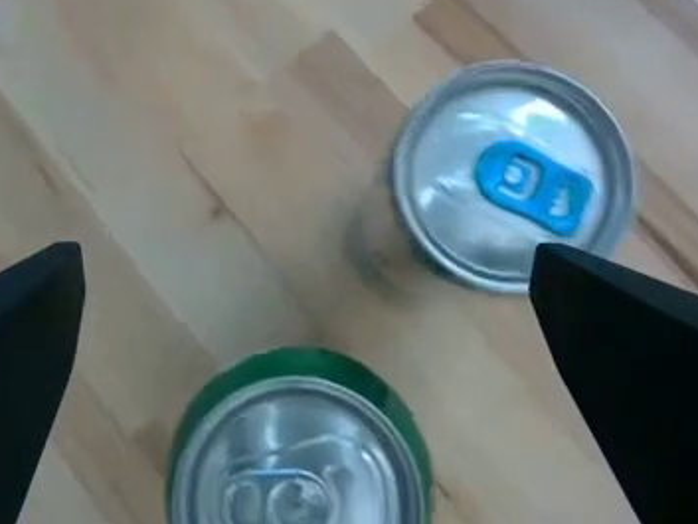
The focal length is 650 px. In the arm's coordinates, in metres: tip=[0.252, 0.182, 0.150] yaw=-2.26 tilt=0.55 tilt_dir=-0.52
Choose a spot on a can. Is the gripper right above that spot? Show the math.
Can: at (299, 455)
Spot straight below the gripper: (331, 283)
Gap right in the image ≈ -0.007 m
Gap up in the image ≈ -0.038 m
Image right, in the arm's axes = (cos(yaw), sin(yaw)) = (cos(-2.26), sin(-2.26)) = (-0.636, -0.772)
Image up, in the arm's axes = (-sin(yaw), cos(yaw)) = (0.772, -0.636)
Move = gap right × image right + gap up × image up = -0.007 × (-0.636, -0.772) + (-0.038) × (0.772, -0.636) = (-0.025, 0.030) m
Goal = tip + move = (0.252, 0.182) + (-0.025, 0.030) = (0.227, 0.212) m
Distance to move = √((-0.025)² + 0.030²) = 0.039 m
Lined up (within 0.02 m)? 0.039 ≥ 0.02, so no
